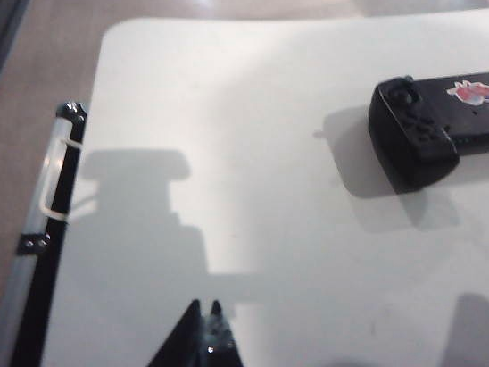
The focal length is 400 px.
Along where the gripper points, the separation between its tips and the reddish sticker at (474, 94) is 0.303 metres.
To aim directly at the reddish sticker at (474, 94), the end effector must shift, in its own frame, down.
